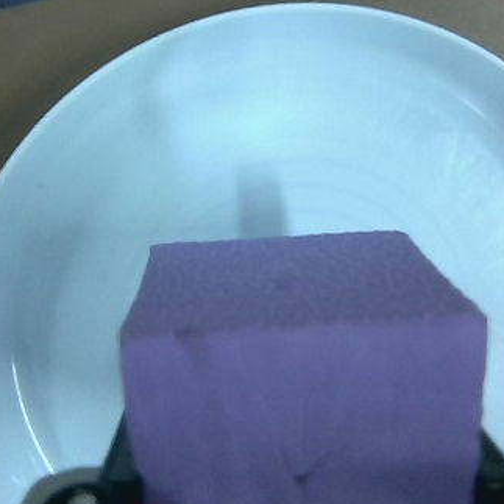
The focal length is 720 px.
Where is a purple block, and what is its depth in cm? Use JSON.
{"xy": [305, 370], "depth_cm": 11.6}
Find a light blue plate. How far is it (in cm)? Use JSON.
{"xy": [281, 117], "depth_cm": 21.2}
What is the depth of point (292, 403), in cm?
11.7
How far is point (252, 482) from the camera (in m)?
0.119
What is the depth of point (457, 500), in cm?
12.1
